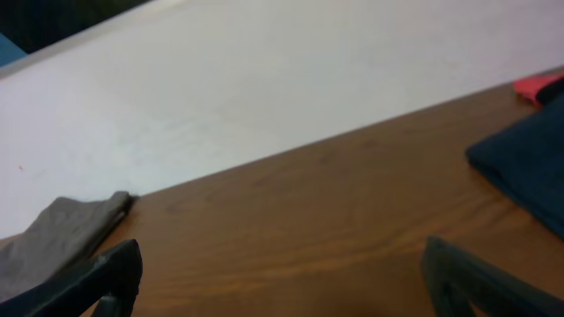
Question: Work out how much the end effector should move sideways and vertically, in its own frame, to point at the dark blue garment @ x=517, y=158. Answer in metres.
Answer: 0.279 metres right; 0.068 metres down

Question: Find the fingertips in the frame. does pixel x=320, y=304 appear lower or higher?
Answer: lower

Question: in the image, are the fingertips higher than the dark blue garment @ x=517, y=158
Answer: no

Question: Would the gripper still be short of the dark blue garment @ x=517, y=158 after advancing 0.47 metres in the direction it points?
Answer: no

